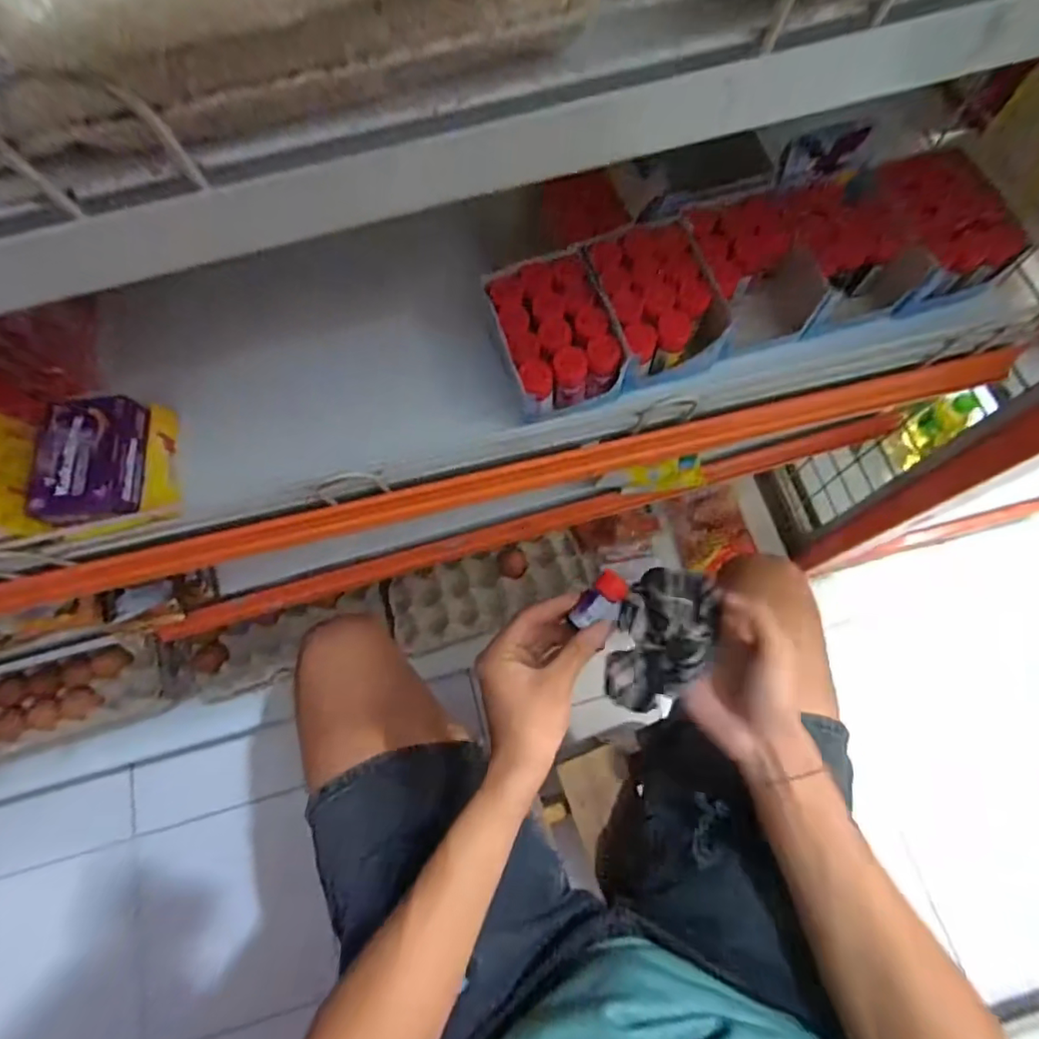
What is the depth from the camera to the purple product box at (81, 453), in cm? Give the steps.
Edge pixels: (88, 397), (88, 522)
Physical size parallel to the image plane ≈ 8.7 cm
Apparent size = 522 - 397 = 125 px
Focal length ≈ 540 px
Distance = focal length × physical size / apparent size = 540 × 8.7 / 125 = 37.6 cm
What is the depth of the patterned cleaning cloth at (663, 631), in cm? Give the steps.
Edge pixels: (654, 567), (654, 709)
Physical size parallel to the image plane ≈ 11.3 cm
Apparent size = 709 - 567 = 142 px
Distance = focal length × physical size / apparent size = 540 × 11.3 / 142 = 43.0 cm
